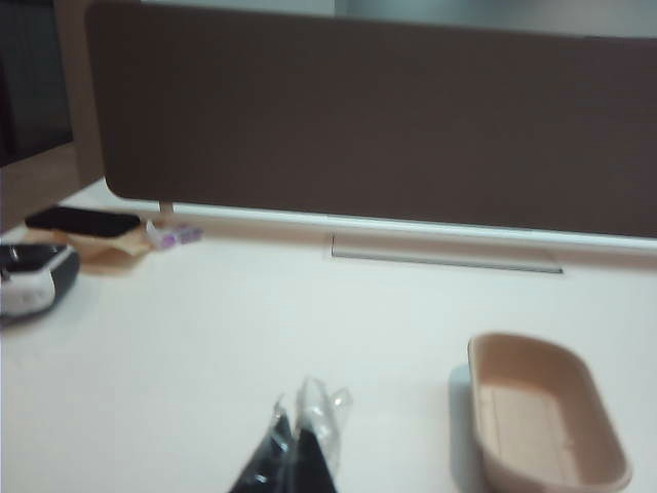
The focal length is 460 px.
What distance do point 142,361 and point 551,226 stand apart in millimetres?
731

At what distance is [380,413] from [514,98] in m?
0.569

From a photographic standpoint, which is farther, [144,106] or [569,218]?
[569,218]

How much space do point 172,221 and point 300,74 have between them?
13.98 inches

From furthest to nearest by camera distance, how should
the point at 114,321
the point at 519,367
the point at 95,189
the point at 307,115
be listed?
the point at 95,189
the point at 307,115
the point at 114,321
the point at 519,367

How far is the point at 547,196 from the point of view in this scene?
844 mm

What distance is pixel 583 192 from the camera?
2.748ft

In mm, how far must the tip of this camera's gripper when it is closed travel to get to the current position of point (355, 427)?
357

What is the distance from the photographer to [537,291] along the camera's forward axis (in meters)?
0.698

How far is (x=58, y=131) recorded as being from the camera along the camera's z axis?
13.038 feet

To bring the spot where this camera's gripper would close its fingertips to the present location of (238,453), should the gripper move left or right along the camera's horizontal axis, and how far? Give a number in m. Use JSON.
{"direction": "left", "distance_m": 0.074}

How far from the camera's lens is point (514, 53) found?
73.2 centimetres

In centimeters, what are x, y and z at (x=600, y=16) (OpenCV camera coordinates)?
(62.7, -55.1, 111.4)

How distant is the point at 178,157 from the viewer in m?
0.840

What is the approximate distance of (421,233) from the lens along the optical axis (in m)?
0.886

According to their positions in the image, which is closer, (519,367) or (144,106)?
(519,367)

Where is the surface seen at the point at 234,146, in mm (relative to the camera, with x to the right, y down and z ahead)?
(-181, -179, 824)

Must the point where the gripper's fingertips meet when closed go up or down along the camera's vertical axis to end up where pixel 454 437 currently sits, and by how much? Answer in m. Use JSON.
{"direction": "down", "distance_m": 0.134}

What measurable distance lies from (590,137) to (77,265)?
2.692ft

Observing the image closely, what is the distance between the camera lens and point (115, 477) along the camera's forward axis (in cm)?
36.5

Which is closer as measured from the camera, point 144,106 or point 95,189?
point 144,106

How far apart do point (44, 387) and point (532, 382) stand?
48.5 centimetres

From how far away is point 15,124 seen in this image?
3623 mm

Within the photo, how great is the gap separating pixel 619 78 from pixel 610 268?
12.15 inches

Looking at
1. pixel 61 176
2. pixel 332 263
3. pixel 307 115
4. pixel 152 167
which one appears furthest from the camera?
pixel 61 176

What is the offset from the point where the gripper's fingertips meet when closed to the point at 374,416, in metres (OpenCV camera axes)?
(0.044, 0.122, 0.347)

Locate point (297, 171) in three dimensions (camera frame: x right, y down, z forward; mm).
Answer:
(-72, -139, 840)
